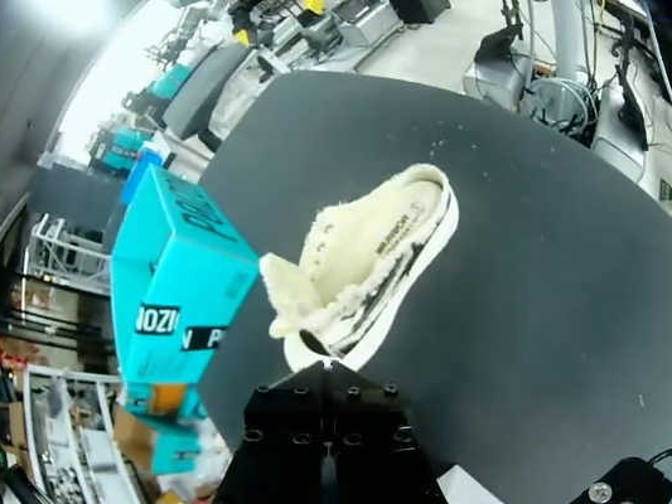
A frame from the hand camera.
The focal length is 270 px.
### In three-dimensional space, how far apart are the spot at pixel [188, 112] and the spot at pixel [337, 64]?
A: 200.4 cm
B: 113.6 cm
B

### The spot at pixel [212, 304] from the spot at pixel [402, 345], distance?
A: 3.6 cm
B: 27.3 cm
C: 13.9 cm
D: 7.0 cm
B

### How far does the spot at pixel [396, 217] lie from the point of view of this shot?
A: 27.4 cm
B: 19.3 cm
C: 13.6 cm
A

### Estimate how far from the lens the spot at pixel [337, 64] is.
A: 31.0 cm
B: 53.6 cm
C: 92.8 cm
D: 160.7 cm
D

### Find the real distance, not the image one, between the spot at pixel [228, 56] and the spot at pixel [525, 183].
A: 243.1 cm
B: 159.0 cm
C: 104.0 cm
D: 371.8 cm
B

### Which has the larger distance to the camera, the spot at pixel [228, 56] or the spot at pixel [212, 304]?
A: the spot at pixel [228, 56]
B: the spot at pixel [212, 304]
A

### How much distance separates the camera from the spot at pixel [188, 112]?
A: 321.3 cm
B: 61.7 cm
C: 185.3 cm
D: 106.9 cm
D

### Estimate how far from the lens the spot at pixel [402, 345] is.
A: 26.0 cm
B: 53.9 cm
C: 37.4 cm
A

